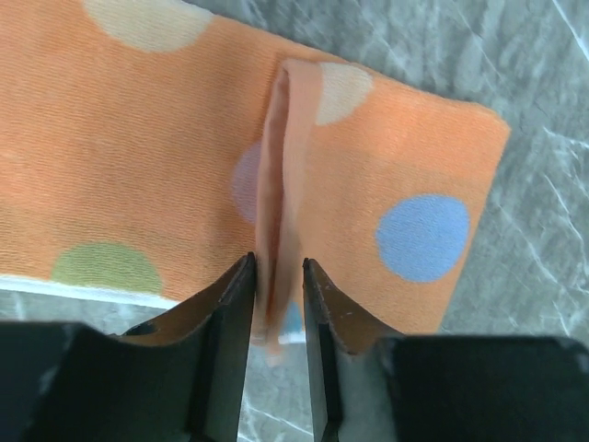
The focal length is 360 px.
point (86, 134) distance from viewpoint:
13.9 cm
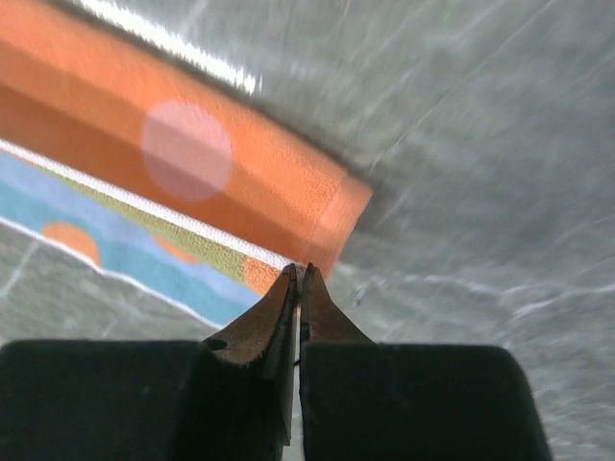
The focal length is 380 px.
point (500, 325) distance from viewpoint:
21.2 cm
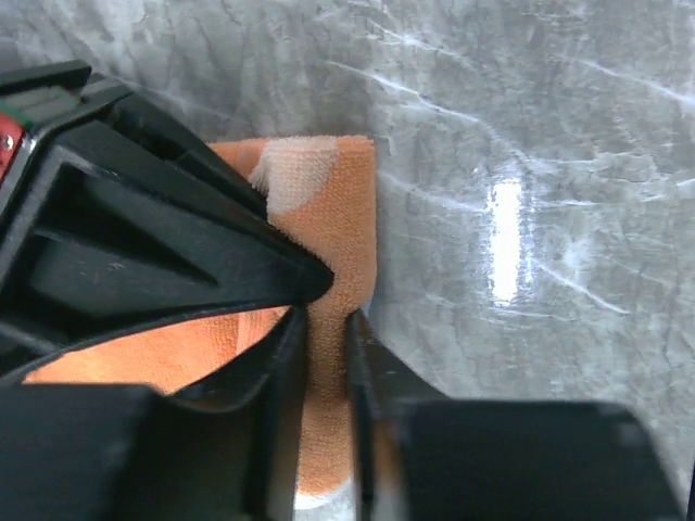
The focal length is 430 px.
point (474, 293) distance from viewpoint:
15.9 cm
